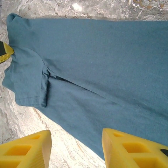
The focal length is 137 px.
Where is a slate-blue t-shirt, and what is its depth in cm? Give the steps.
Pixel: (109, 63)
Edges: (93, 150), (99, 20)
Span in pixels = sqrt((99 - 93)**2 + (150 - 20)**2) = 130 px
Actual span ~ 22.8 cm
Depth = focal length * actual span / span in pixels = 137 * 22.8 / 130 = 24.0 cm
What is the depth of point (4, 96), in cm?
50.3
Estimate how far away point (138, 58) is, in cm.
19.1
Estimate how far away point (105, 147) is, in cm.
8.5
